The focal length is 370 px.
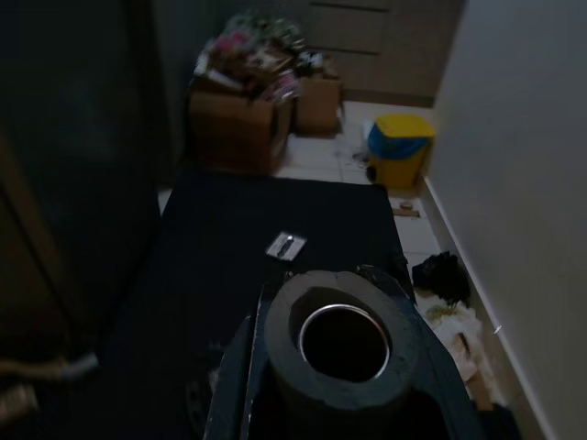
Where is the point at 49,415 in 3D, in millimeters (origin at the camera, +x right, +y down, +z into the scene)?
(-554, 450, 837)

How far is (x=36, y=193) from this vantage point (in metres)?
0.721

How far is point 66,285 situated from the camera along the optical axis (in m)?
0.848

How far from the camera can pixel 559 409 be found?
0.781 m

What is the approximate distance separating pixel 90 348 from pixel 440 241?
116.7cm

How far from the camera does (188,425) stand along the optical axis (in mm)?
834

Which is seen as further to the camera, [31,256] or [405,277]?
[405,277]

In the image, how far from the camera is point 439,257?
1.187 metres

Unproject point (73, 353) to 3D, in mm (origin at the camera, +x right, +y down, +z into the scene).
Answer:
(-548, 340, 914)

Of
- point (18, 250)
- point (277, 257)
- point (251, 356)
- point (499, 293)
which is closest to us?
point (251, 356)

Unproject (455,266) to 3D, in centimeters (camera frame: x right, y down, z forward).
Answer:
(49.6, 15.8, 116.2)

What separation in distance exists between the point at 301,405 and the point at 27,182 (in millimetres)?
815

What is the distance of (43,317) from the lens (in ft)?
3.044

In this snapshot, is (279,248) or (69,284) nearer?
(69,284)

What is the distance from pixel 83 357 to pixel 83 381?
0.057m

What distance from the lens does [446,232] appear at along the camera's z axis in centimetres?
134.1

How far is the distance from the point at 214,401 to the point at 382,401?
0.028m

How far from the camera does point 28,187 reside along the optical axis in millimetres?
701

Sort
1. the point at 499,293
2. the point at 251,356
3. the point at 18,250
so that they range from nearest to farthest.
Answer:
the point at 251,356 < the point at 18,250 < the point at 499,293

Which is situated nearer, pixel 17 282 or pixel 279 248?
pixel 17 282

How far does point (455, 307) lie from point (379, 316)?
1.141m

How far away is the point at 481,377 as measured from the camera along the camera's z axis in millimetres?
973

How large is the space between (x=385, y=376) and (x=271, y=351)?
0.064 ft
